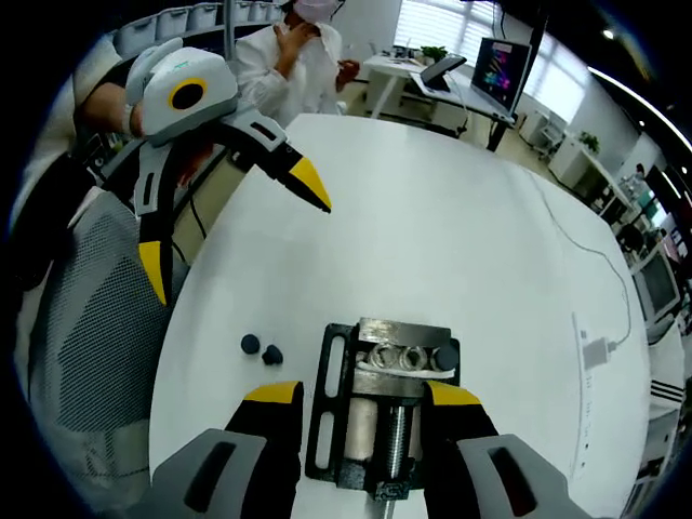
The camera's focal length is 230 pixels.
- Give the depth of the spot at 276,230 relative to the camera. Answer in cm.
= 26.2
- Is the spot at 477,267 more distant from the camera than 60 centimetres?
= No
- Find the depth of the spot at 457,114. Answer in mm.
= 1964
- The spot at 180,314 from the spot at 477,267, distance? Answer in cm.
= 36.3
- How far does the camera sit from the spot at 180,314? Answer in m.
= 0.196
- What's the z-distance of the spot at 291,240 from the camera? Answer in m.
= 0.257
